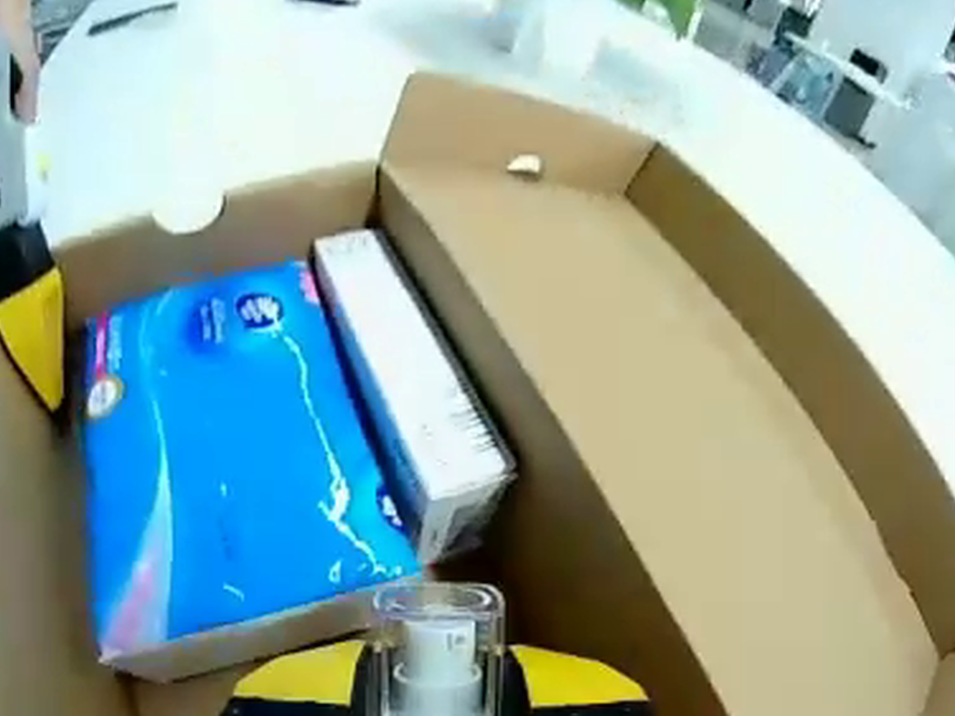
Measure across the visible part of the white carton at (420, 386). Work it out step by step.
True size ~ 3.3 cm
Endpoints: (363, 408), (461, 371)
Size in pixels = sqrt((461 - 363)**2 + (408 - 371)**2) = 105 px
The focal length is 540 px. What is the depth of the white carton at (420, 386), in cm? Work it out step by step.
Depth = focal length * true size / size in pixels = 540 * 3.3 / 105 = 17.0 cm
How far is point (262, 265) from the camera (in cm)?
20.5
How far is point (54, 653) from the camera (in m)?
0.118
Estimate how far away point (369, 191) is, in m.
0.203
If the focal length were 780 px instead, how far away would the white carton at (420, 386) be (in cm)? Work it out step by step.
Depth = focal length * true size / size in pixels = 780 * 3.3 / 105 = 24.5 cm
